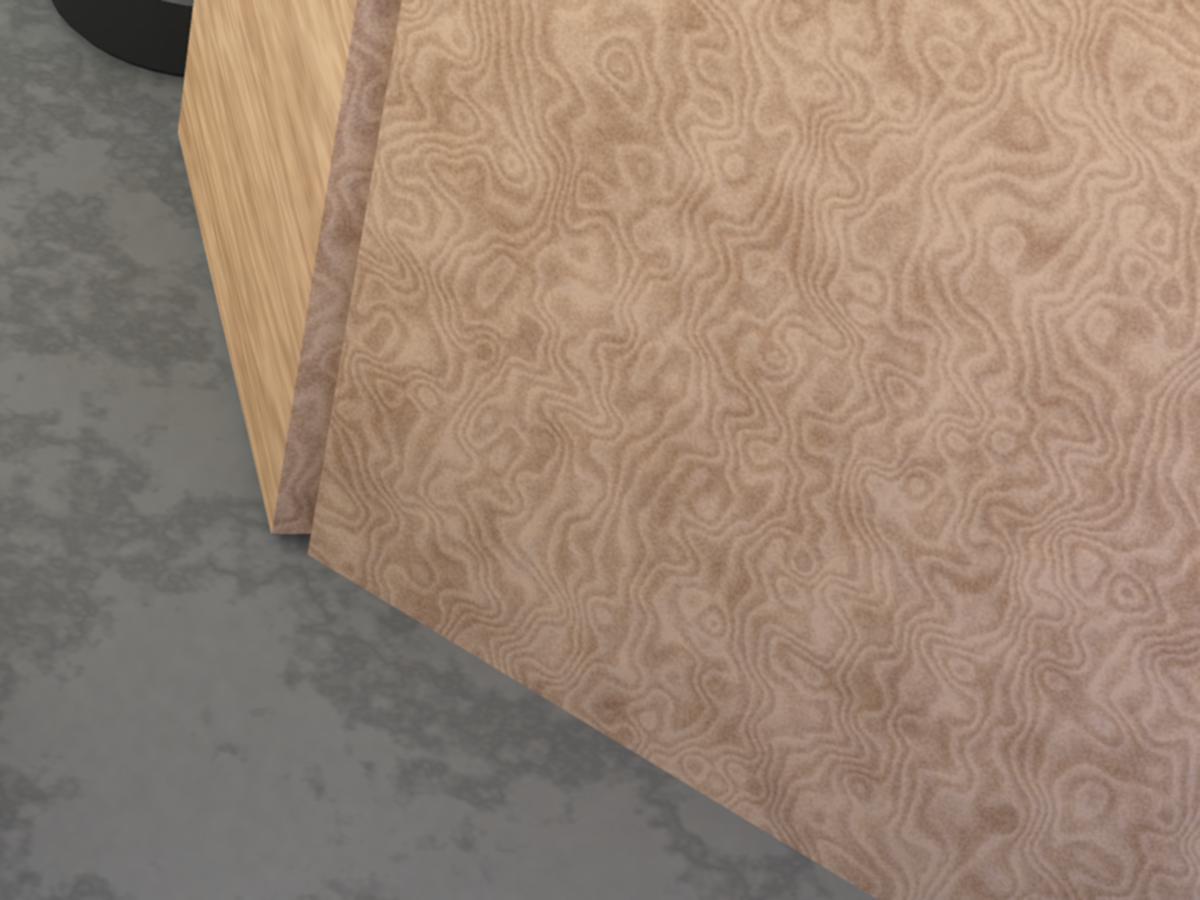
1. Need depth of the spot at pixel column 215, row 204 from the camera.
101.1 centimetres
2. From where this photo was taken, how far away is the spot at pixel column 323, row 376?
89.8 centimetres
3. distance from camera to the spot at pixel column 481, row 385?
86.3 centimetres
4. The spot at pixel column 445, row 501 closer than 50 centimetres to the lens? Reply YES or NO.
NO
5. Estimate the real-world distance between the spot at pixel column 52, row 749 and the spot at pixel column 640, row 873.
15.7 centimetres
